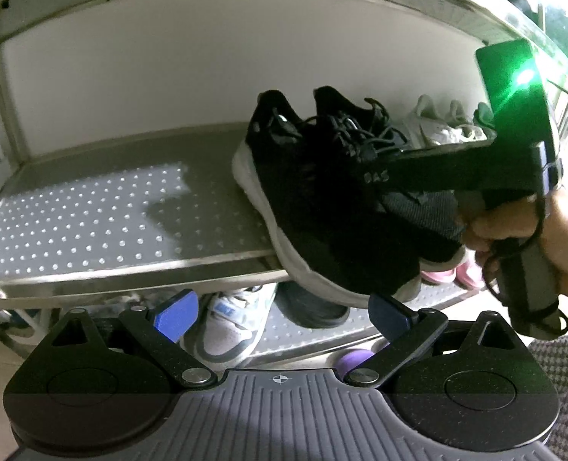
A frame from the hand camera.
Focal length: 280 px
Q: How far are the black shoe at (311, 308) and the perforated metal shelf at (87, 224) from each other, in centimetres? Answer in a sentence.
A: The perforated metal shelf at (87, 224) lies at a distance from the black shoe at (311, 308) of about 37.1 centimetres.
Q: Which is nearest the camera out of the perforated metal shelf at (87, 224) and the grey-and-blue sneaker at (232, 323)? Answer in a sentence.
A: Of the two, the perforated metal shelf at (87, 224) and the grey-and-blue sneaker at (232, 323), the one nearest the camera is the perforated metal shelf.
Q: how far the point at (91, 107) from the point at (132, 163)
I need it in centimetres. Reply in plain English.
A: Straight-line distance, the point at (91, 107) to the point at (132, 163): 14.4 centimetres.
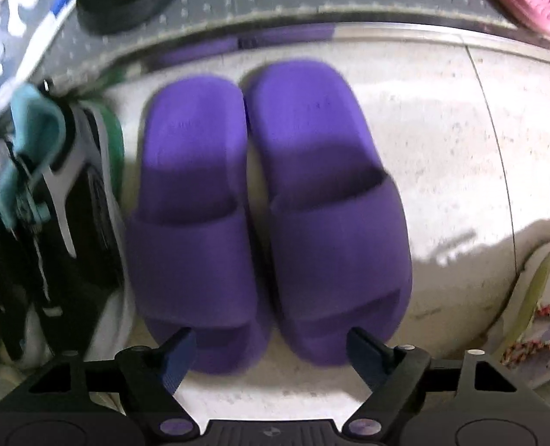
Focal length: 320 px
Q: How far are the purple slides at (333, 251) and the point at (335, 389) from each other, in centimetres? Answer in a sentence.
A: The point at (335, 389) lies at a distance from the purple slides at (333, 251) of about 13.8 centimetres.
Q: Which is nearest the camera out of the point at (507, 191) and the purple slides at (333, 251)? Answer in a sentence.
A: Of the two, the point at (507, 191) and the purple slides at (333, 251), the one nearest the camera is the purple slides at (333, 251).
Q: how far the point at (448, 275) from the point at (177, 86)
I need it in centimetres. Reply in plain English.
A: Straight-line distance, the point at (448, 275) to the point at (177, 86): 28.1 centimetres.
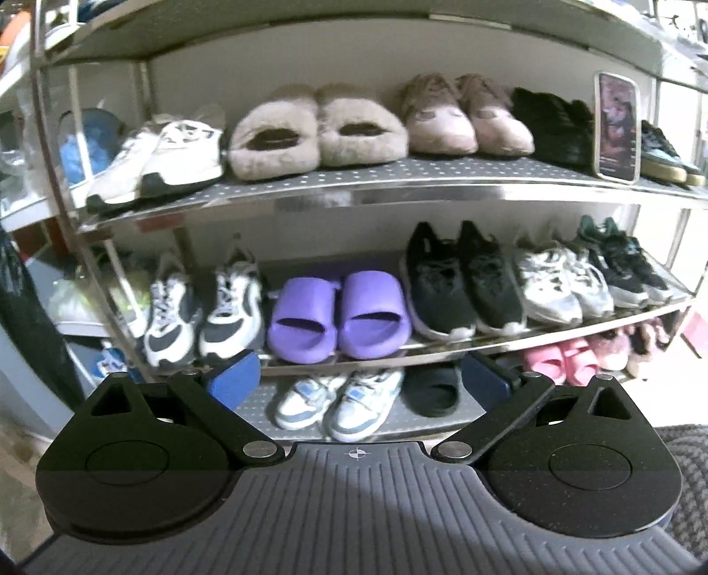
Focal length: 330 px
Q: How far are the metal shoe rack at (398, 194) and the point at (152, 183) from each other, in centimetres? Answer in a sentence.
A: The point at (152, 183) lies at a distance from the metal shoe rack at (398, 194) of about 27.4 centimetres.
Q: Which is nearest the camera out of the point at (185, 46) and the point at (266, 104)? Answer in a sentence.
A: Of the two, the point at (185, 46) and the point at (266, 104), the one nearest the camera is the point at (266, 104).
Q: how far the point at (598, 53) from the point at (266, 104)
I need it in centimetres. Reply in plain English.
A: Straight-line distance, the point at (598, 53) to the point at (266, 104): 69.8 centimetres.
